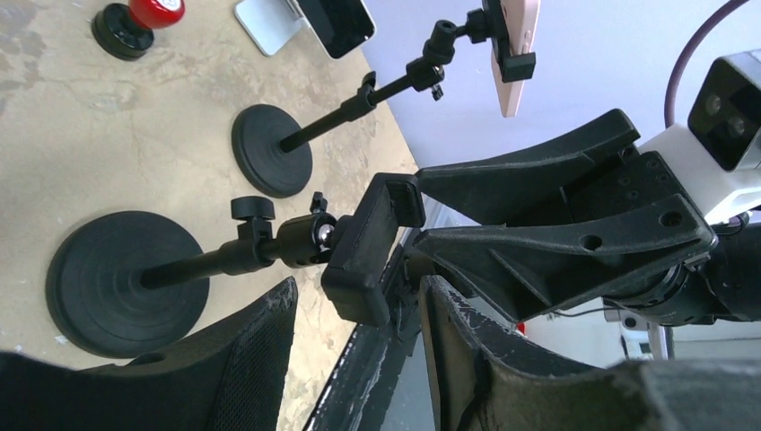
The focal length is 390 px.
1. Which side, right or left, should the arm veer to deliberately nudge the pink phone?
right
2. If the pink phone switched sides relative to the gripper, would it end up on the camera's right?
no
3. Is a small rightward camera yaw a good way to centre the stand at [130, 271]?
no
